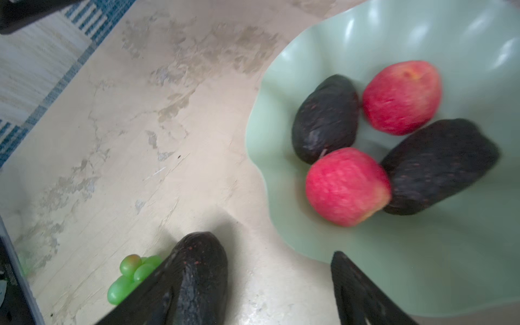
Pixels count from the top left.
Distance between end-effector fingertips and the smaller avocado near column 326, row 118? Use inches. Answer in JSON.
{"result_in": 4.7}
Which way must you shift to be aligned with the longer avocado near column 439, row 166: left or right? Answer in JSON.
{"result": "right"}
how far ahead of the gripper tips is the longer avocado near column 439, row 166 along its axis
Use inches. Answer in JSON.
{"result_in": 1.9}
